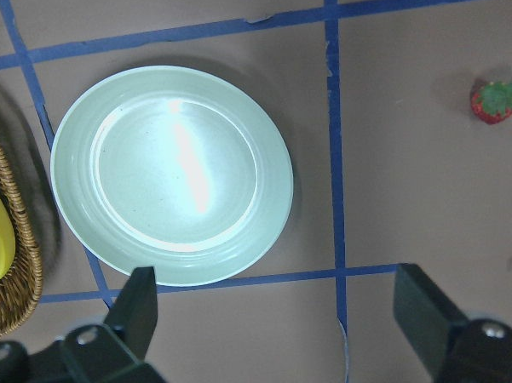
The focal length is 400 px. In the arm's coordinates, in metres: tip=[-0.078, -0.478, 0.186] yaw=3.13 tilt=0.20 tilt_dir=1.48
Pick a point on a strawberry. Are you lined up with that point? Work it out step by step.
Strawberry: pixel (491, 100)
Where the gripper would land: (267, 142)
Error right in the image ≈ 0.164 m
Error up in the image ≈ 0.033 m
Image right, in the arm's axes = (cos(yaw), sin(yaw)) = (cos(3.13), sin(3.13)) = (-1.000, 0.012)
Image up, in the arm's axes = (-sin(yaw), cos(yaw)) = (-0.012, -1.000)
Move = error right * image right + error up * image up = 0.164 * (-1.000, 0.012) + 0.033 * (-0.012, -1.000) = (-0.164, -0.031) m
New position = tip + move = (-0.078, -0.478) + (-0.164, -0.031) = (-0.242, -0.509) m
Distance to move = sqrt((-0.164)^2 + (-0.031)^2) = 0.167 m
Lined up (within 0.02 m)? 0.167 >= 0.02, so no
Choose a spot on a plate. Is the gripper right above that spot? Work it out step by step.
Plate: pixel (172, 170)
Where the gripper would land: (267, 142)
Error right in the image ≈ -0.081 m
Error up in the image ≈ -0.028 m
Image right, in the arm's axes = (cos(yaw), sin(yaw)) = (cos(3.13), sin(3.13)) = (-1.000, 0.012)
Image up, in the arm's axes = (-sin(yaw), cos(yaw)) = (-0.012, -1.000)
Move = error right * image right + error up * image up = -0.081 * (-1.000, 0.012) + (-0.028) * (-0.012, -1.000) = (0.081, 0.027) m
New position = tip + move = (-0.078, -0.478) + (0.081, 0.027) = (0.003, -0.451) m
Distance to move = sqrt(0.081^2 + 0.027^2) = 0.085 m
Lined up (within 0.02 m)? 0.085 >= 0.02, so no
